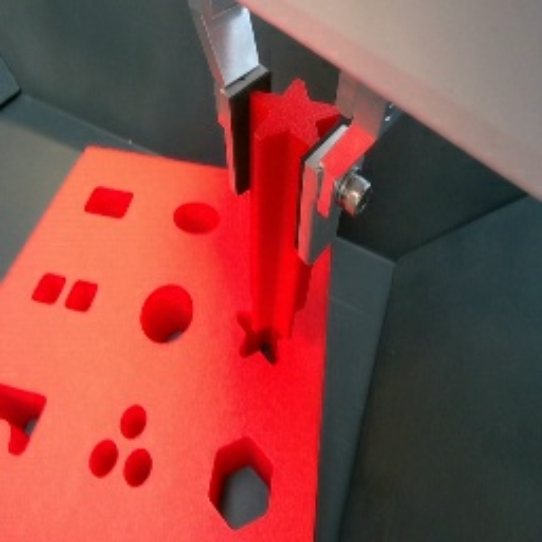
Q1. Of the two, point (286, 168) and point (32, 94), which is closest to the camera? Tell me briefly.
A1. Of point (286, 168) and point (32, 94), nearest the camera position is point (286, 168).

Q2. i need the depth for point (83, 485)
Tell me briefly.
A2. Point (83, 485) has a depth from the camera of 17.5 centimeters.

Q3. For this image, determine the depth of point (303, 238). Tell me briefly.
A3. Point (303, 238) sits 13.1 centimeters from the camera.

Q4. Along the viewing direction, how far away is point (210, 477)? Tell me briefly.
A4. Seen from the camera, point (210, 477) lies at a depth of 18.0 centimeters.

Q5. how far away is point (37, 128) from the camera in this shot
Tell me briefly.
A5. The range from the camera to point (37, 128) is 39.4 centimeters.

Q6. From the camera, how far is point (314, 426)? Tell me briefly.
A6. The z-distance from the camera to point (314, 426) is 19.4 centimeters.

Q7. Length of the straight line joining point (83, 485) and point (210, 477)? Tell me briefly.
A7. A string stretched from point (83, 485) to point (210, 477) would measure 6.8 centimeters.

